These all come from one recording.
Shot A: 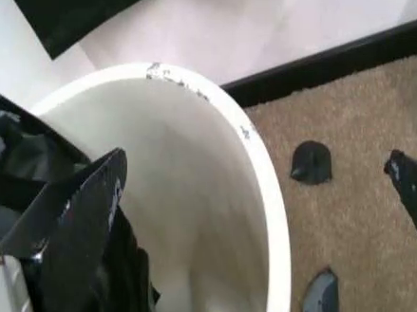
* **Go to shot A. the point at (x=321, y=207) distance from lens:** 445 mm
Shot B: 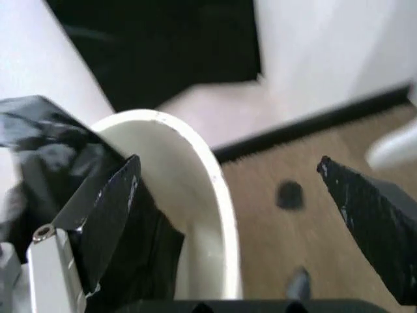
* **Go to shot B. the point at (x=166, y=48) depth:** 388 mm
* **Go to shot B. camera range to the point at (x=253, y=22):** 350 mm
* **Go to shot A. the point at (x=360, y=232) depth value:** 416 mm
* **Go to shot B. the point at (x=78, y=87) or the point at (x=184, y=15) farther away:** the point at (x=78, y=87)
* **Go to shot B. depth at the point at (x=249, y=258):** 471 mm
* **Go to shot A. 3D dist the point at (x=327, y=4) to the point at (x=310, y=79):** 105 mm
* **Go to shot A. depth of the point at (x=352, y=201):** 438 mm
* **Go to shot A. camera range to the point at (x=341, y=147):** 479 mm
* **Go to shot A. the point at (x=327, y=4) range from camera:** 461 mm
